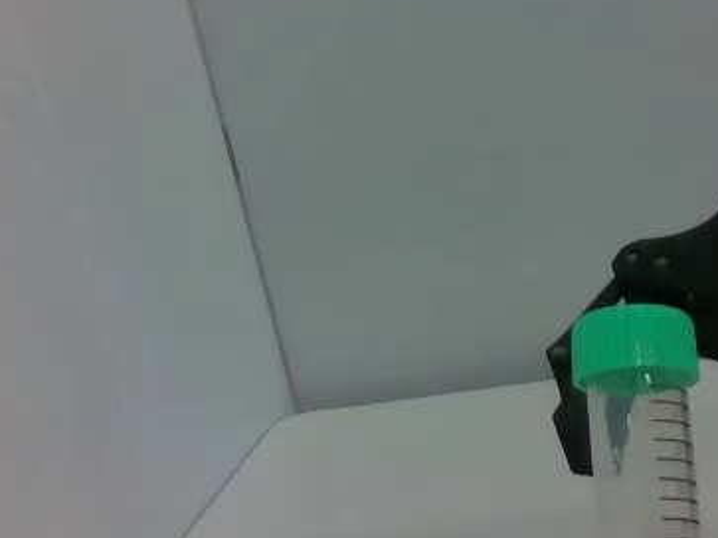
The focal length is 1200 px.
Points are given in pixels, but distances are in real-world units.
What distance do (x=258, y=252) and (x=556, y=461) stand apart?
11.47 inches

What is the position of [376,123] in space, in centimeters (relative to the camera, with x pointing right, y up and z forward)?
(1.3, 10.3, 85.0)

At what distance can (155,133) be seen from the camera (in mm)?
775

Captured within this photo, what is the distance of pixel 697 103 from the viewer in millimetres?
797

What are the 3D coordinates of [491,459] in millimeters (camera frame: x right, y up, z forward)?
(83, -119, 753)

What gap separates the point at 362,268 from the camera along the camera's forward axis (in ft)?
2.910

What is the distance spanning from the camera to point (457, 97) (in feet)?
2.725

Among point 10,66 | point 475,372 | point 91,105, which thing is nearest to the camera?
point 10,66

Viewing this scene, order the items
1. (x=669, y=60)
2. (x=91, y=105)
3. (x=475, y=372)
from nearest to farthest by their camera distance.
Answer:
(x=91, y=105) → (x=669, y=60) → (x=475, y=372)

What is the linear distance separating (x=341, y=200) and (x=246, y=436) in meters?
0.181

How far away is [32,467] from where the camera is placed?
602mm

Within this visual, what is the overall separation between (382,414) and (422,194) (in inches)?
6.35

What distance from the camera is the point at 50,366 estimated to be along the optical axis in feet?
2.064

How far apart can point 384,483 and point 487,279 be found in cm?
18.6

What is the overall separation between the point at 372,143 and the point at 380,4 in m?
0.097

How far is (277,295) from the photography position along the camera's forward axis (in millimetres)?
910

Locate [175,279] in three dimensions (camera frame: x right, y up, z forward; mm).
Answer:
(-118, -7, 775)

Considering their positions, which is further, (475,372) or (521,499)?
(475,372)

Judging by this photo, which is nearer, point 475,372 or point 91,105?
point 91,105

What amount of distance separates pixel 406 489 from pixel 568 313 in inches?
7.92

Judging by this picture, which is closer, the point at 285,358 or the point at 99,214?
the point at 99,214

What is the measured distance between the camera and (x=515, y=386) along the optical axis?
0.868m

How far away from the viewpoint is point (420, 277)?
2.882 feet
